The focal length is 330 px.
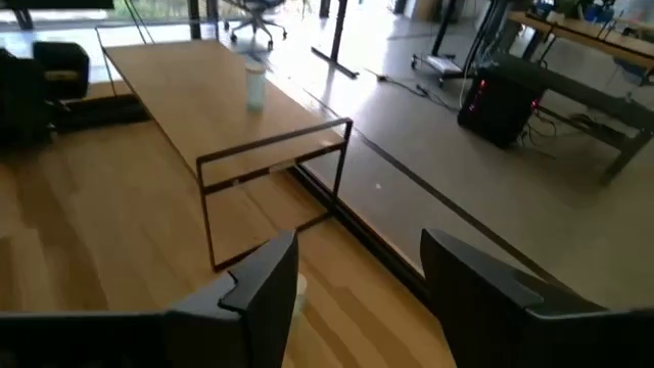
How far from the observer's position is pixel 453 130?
2.71m

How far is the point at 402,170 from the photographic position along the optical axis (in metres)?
2.15

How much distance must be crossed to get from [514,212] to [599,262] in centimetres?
49.7

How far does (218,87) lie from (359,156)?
5.642 feet

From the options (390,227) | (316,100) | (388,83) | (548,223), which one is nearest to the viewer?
(390,227)

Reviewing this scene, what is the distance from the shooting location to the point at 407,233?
5.660ft

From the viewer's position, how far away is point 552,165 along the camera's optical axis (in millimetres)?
2581

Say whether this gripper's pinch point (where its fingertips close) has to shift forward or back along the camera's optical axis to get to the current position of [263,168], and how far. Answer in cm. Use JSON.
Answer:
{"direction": "forward", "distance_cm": 26.6}

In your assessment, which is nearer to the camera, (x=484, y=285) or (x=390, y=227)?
(x=484, y=285)

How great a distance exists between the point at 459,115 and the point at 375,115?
0.76 metres

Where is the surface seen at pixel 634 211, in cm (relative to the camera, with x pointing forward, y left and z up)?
(229.3, -210.0, -18.9)

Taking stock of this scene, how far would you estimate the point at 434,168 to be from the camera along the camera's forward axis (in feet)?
7.36

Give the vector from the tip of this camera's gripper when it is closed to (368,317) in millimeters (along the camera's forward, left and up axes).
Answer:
(308, -33, -150)

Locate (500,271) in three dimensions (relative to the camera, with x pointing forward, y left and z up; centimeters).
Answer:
(7.4, -3.7, -2.0)

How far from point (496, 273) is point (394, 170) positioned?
2.10m

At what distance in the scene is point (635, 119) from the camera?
280.1 cm

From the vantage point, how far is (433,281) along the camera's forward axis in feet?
0.31

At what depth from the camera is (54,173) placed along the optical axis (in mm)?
510

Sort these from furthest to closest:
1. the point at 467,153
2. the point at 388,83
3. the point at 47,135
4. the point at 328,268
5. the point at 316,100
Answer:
the point at 388,83 → the point at 316,100 → the point at 467,153 → the point at 47,135 → the point at 328,268

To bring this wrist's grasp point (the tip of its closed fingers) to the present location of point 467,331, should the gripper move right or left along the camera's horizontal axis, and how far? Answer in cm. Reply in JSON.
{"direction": "right", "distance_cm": 2.1}

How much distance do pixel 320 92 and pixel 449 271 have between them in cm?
285.0

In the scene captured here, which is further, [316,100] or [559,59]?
[559,59]

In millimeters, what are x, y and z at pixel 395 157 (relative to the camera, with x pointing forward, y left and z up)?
(2253, -421, 179)

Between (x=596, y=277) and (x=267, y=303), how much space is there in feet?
7.33

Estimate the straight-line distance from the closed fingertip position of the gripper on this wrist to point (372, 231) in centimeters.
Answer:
40.0

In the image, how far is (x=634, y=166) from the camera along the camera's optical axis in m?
2.81

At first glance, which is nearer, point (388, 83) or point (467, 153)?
point (467, 153)
